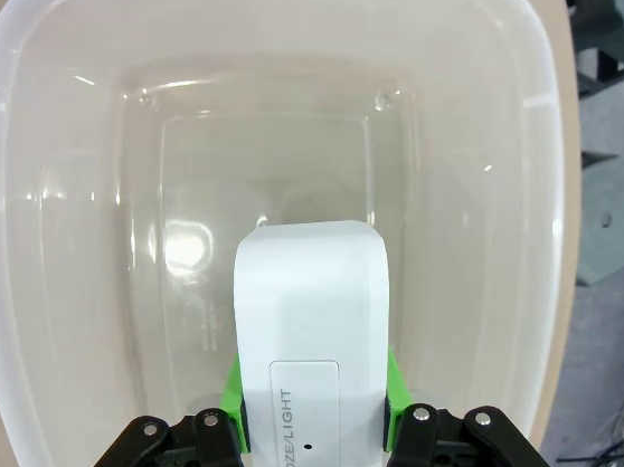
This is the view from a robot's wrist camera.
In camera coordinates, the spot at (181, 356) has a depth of 22.6 cm.
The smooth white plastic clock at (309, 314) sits 11.0 cm from the camera.
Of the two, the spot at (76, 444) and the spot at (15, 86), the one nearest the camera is the spot at (15, 86).
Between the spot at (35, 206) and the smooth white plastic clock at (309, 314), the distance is 12.2 cm.
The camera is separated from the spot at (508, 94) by 13.3 cm.
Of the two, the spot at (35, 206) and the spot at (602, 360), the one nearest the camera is the spot at (35, 206).
